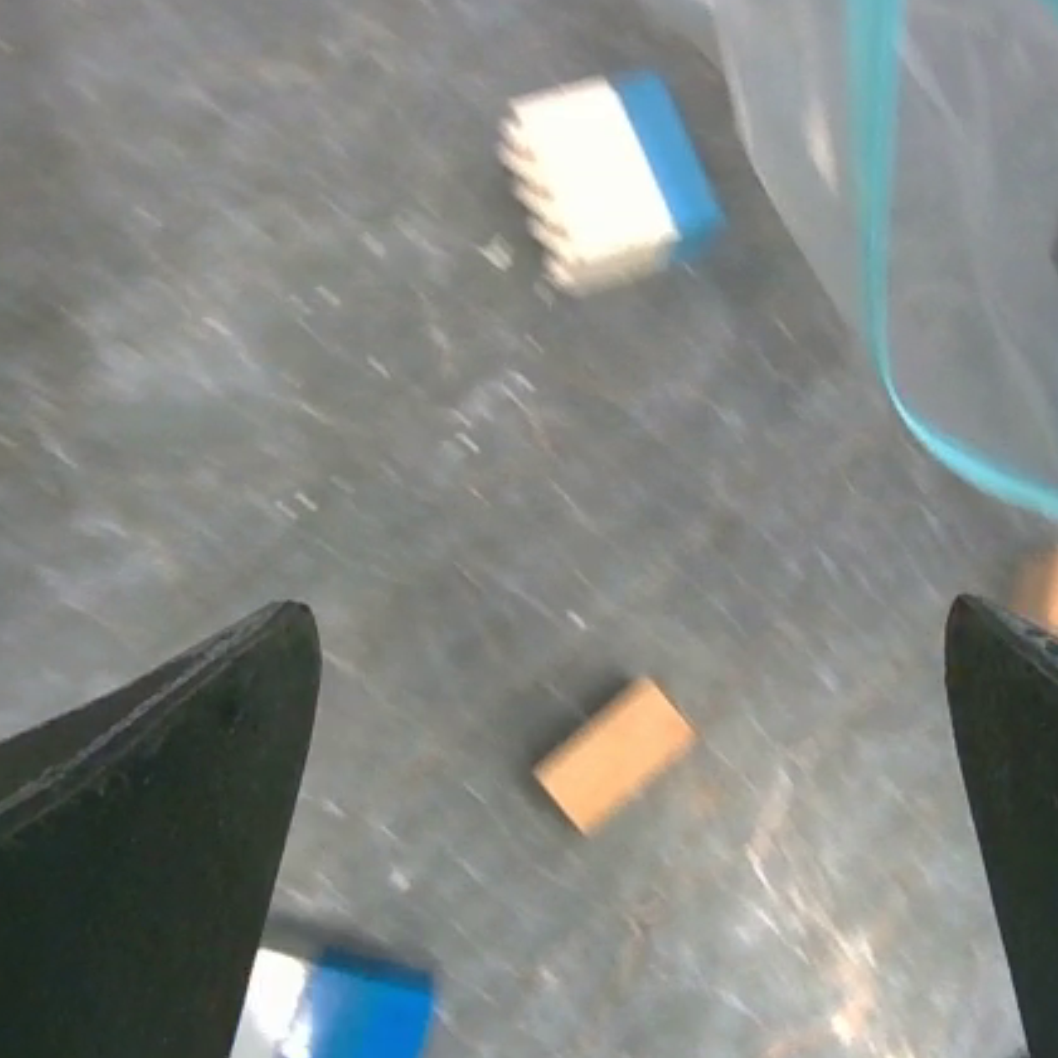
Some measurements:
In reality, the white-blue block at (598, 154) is 6.5 cm wide.
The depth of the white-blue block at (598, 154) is 40.0 cm.
